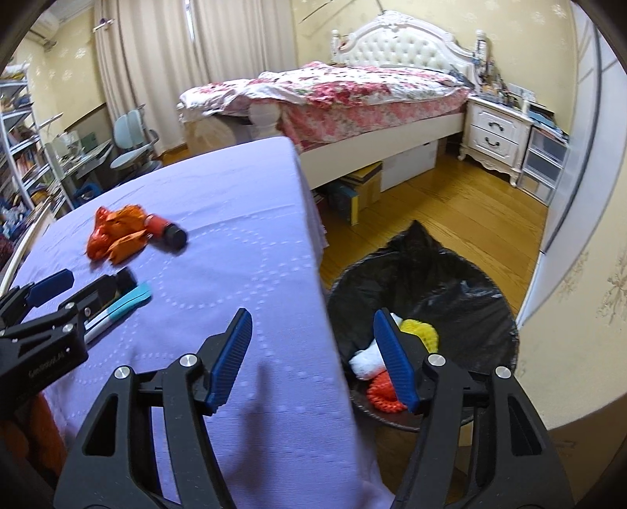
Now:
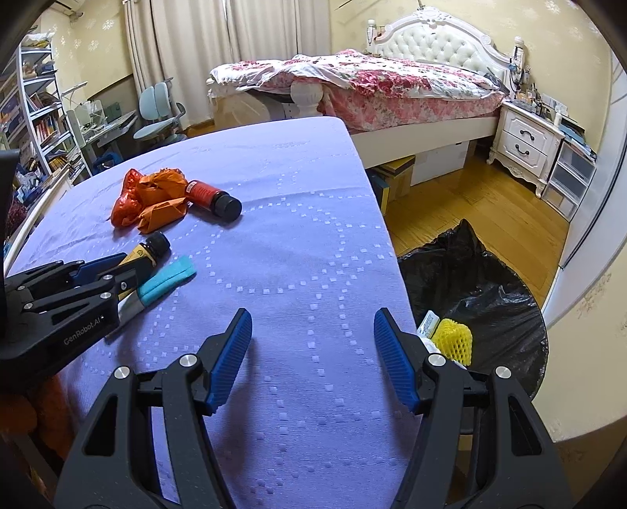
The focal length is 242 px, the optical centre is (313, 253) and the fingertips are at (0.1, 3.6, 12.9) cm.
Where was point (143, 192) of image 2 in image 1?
[110, 228]
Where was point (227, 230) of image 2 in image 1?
[177, 257]
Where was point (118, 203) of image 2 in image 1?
[91, 239]
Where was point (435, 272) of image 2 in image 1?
[392, 275]
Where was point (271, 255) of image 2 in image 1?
[208, 275]
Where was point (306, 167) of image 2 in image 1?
[245, 192]
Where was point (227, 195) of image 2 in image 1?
[174, 227]
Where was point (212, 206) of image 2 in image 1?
[164, 237]
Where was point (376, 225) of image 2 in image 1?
[297, 240]
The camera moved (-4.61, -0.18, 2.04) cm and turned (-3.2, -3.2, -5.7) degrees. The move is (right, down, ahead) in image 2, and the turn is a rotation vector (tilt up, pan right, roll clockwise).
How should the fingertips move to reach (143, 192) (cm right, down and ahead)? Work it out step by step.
Same point in image 1: (110, 228)
Lens distortion: too large to triangulate
Estimated depth ≈ 20.0 cm
Right of the camera ≈ -17.7 cm
Down from the camera ≈ -6.3 cm
From the fingertips = (right, down, depth) − fingertips = (-17.7, -6.3, 20.0) − (0.1, 3.6, 12.9) = (-17.8, -9.9, 7.1) cm
Is that point where the fingertips would close? no
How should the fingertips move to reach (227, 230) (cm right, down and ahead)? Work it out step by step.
Same point in image 1: (177, 257)
Lens distortion: too large to triangulate
Estimated depth ≈ 18.6 cm
Right of the camera ≈ -6.9 cm
Down from the camera ≈ -1.8 cm
From the fingertips = (right, down, depth) − fingertips = (-6.9, -1.8, 18.6) − (0.1, 3.6, 12.9) = (-7.0, -5.4, 5.7) cm
Is that point where the fingertips would close? no
